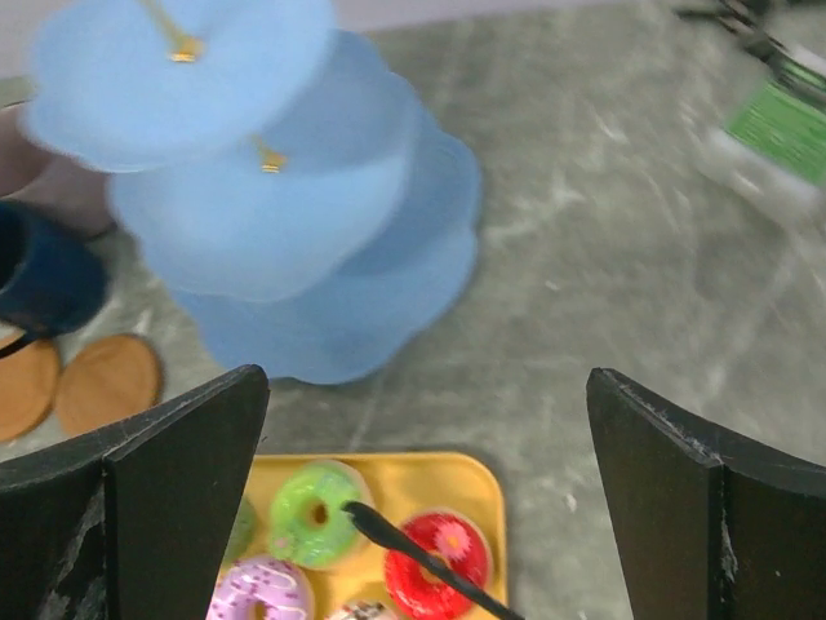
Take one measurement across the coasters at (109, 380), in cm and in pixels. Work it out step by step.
Actual size ≈ 9.1 cm
Edge pixels: (56, 398), (160, 363)
Size in the image = sqrt((160 - 56)^2 + (398 - 363)^2) = 110 px
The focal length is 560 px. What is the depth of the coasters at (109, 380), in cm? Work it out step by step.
Depth = focal length * actual size / size in the image = 560 * 9.1 / 110 = 46.3 cm
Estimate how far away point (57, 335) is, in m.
0.468
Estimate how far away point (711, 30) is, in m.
0.475
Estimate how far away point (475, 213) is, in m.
0.450
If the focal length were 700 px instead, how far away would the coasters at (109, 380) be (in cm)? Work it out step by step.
Depth = focal length * actual size / size in the image = 700 * 9.1 / 110 = 57.9 cm
